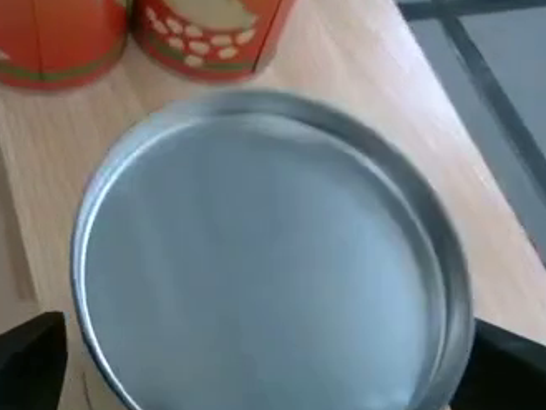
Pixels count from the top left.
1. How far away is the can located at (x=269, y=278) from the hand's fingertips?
17 mm away.
